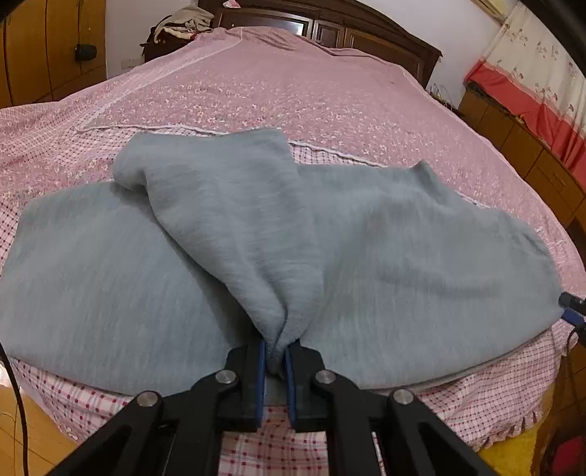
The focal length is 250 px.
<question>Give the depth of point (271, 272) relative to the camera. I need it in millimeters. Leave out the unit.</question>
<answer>121</answer>
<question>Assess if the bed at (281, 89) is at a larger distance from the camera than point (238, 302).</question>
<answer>yes</answer>
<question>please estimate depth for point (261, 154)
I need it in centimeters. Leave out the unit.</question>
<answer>18.2</answer>
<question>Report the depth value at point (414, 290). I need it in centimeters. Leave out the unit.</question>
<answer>15.2</answer>
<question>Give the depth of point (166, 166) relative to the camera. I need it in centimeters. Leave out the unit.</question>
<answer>15.0</answer>
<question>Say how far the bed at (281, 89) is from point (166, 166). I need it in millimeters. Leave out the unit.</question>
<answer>365</answer>
